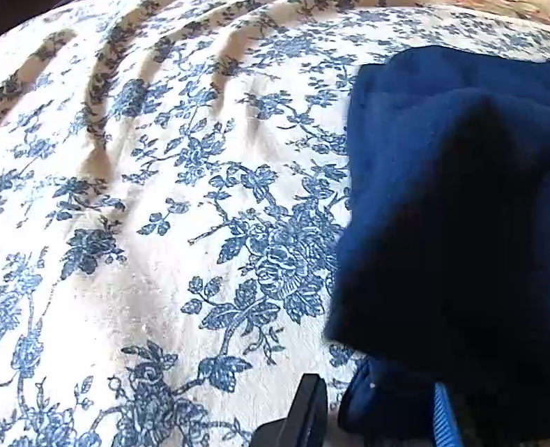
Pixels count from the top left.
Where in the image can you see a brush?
brush not found
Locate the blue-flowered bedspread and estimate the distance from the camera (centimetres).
<107, 231>, 19 cm
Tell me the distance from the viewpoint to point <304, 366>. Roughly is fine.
14 cm
